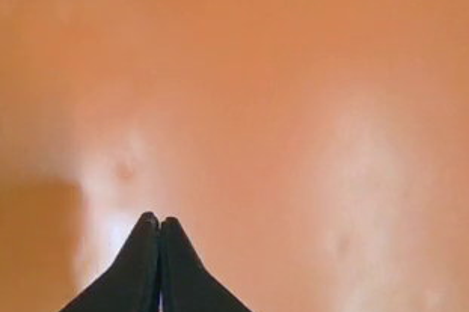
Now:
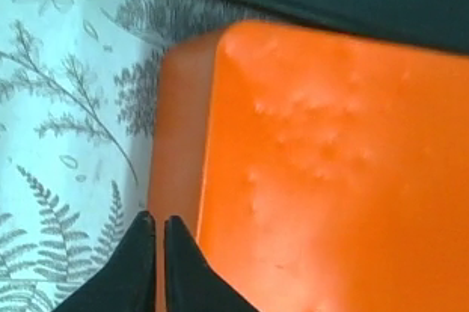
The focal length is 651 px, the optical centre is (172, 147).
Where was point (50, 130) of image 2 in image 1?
out of view
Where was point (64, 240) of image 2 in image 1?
hidden
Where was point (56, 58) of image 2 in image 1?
out of view
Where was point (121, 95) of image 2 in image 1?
hidden
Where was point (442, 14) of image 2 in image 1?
out of view
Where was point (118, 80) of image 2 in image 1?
hidden
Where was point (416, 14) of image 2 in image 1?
out of view
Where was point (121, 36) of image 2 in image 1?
out of view
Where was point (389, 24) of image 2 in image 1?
out of view
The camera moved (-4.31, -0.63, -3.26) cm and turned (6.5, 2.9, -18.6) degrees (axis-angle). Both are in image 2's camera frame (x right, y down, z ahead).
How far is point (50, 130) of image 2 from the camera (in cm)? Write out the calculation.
Same point in image 1: out of view, so can't triangulate
Estimated depth ≈ 28.6 cm
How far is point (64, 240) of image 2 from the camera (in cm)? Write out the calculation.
Same point in image 1: hidden, so can't triangulate
Estimated depth ≈ 28.9 cm
